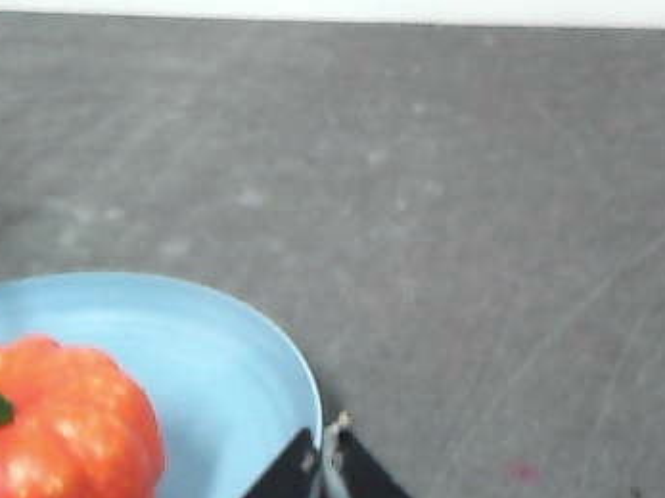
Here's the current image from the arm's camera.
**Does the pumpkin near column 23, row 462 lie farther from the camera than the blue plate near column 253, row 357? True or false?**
false

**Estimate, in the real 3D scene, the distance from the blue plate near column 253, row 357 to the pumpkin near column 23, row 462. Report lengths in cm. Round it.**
roughly 12 centimeters

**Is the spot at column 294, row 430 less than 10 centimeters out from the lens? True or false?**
false

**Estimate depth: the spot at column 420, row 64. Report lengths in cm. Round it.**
roughly 66 centimeters

